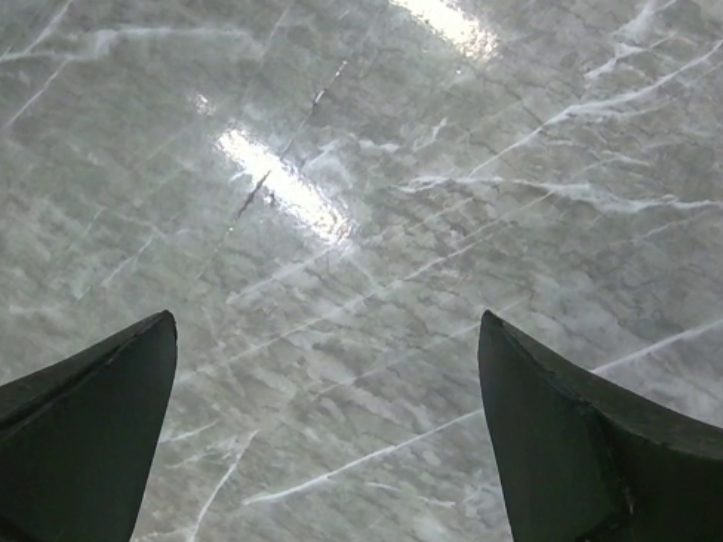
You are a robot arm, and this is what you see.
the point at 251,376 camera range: 31.2 centimetres
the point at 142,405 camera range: 12.6 centimetres
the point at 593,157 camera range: 24.4 centimetres
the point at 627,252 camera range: 24.9 centimetres
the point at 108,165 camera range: 30.7 centimetres
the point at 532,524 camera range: 10.8 centimetres
